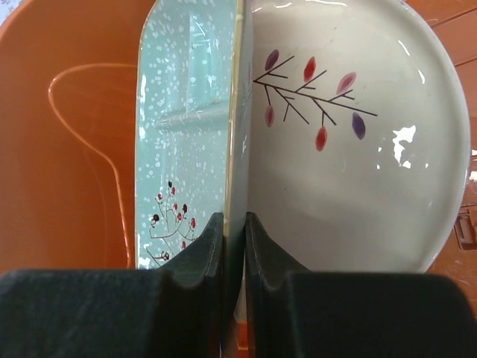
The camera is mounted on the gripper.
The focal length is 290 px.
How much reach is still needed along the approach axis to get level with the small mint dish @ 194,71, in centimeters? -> The approach-axis offset between the TCP and the small mint dish @ 194,71 is 9.2 centimeters.
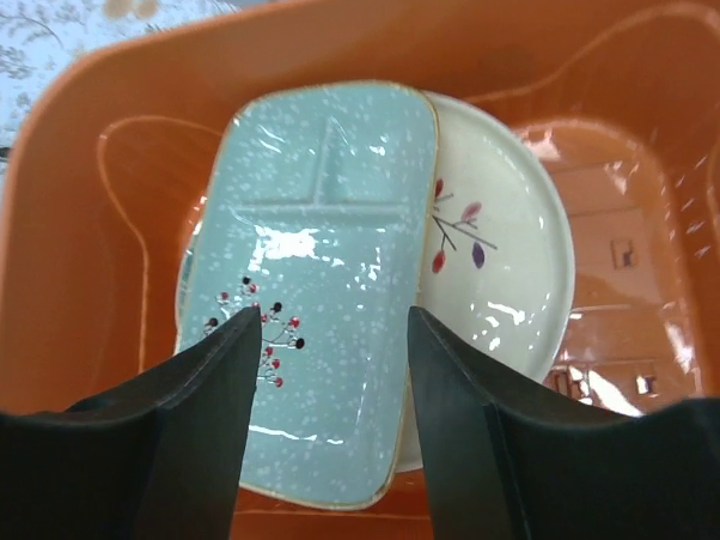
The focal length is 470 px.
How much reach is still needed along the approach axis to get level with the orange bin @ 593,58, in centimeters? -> The approach-axis offset between the TCP and the orange bin @ 593,58 is 17.0 centimeters.
